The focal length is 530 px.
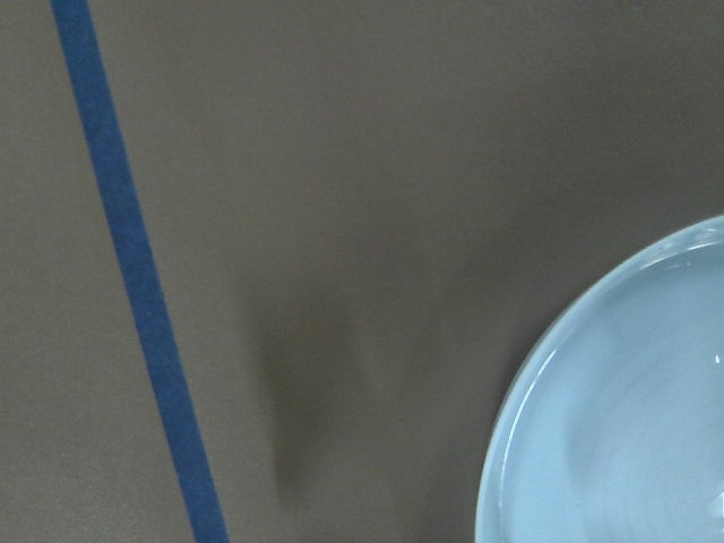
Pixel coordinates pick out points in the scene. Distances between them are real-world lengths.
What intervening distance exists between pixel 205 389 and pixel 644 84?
0.176 meters

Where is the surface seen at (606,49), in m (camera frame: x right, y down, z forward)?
(0.081, -0.077, 0.175)

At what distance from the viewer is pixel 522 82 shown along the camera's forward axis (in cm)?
17.4

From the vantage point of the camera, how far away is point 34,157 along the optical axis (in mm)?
162

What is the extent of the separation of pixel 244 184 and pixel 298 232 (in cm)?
2.2

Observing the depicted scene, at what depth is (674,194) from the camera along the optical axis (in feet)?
0.592

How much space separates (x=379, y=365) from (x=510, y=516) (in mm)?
70

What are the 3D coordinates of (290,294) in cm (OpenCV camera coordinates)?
(-2.3, 0.4, 17.2)

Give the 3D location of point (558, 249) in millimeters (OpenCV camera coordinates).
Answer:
(66, -11, 178)

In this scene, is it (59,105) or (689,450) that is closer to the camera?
(59,105)

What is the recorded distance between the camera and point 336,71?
0.168 m

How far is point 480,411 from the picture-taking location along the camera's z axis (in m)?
0.180

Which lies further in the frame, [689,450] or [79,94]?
[689,450]

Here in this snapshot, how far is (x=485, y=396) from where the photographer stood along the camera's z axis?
179 mm

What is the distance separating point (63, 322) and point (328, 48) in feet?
0.392

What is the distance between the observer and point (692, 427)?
0.608ft

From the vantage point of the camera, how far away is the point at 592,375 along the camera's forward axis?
18.1 cm

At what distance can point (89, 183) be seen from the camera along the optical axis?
0.164m

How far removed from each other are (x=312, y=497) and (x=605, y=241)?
0.427 ft

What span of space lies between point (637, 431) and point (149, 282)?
0.560 ft
